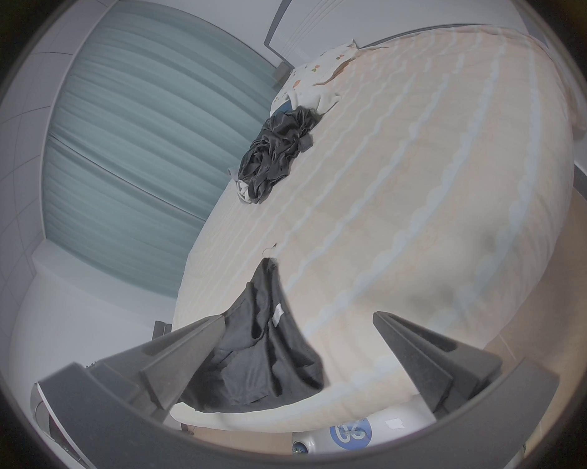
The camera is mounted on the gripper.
Is the separation between pixel x=427, y=239 and the camera under 20cm? (Y/N)
=> Y
is pixel x=210, y=128 more distant from the lens than pixel x=405, y=126
(Y/N)
=> Y
Which one is more distant from the lens: pixel x=238, y=270 or pixel x=173, y=220? Tell me briefly.
=> The more distant is pixel x=173, y=220.
how far away is pixel x=184, y=294 from the camera in this shot
Tell me briefly.
=> It's roughly 89.7cm from the lens.
Say how far pixel x=427, y=239 is from pixel x=184, y=294. Tell me briefly.
=> 120.4cm or so.
